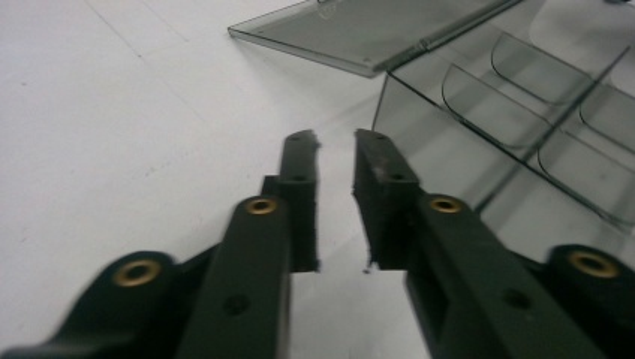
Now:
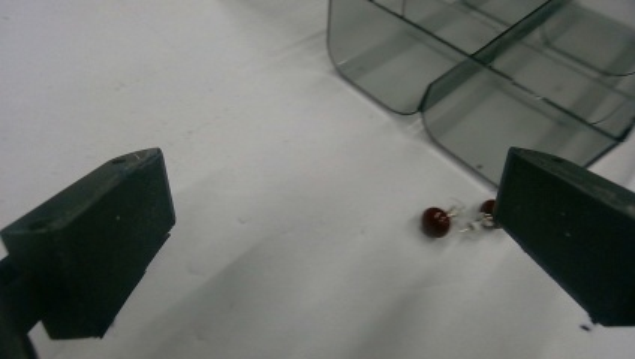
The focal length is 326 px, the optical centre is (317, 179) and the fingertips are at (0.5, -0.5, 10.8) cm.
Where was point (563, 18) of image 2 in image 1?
[597, 96]
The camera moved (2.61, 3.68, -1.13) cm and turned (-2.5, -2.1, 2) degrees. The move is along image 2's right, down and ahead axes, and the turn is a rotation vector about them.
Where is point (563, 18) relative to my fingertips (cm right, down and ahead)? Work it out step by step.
Same point in image 1: (597, 96)
Lens distortion: small
Corrected for the turn = (597, 96) rotated by (2.5, 2.1, -2) degrees = (619, 67)
Disparity in x = 619 − 563 = 56 px
Pixels from centre = 619 − 317 = 302 px
Depth = (focal length × move right − pixels from centre × move ahead) ÷ disparity = (326 × 2.61 − 302 × (-1.13)) ÷ 56 = (850.86 − (-341.26)) ÷ 56 = 1192.12 ÷ 56 = 21.3 cm
Right of the camera ≈ 16.3 cm
Down from the camera ≈ -10.7 cm
From the fingertips = (right, down, depth) − fingertips = (16.3, -10.7, 21.3) − (0.5, -0.5, 10.8) = (15.8, -10.2, 10.5) cm
Is that point where the fingertips would close? no
